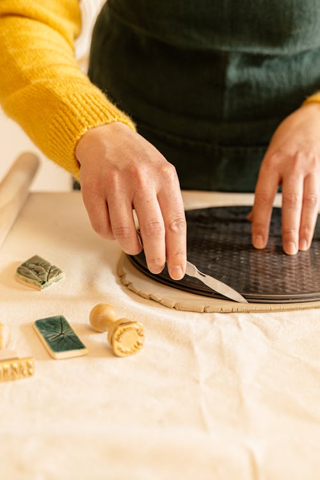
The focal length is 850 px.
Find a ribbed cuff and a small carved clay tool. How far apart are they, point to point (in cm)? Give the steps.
Ribbed cuff: pixel (80, 124), depth ≈ 84.8 cm
Small carved clay tool: pixel (210, 281), depth ≈ 80.7 cm
Difference across the image ≈ 19.9 cm
Depth difference = 84.8 − 80.7 = 4.1 cm
Straight-line distance = √(difference across the image² + depth difference²) = √(19.9² + 4.1²) = 20.3 cm
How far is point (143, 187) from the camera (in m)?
0.779
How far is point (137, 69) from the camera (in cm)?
106.1
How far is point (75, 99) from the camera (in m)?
0.868
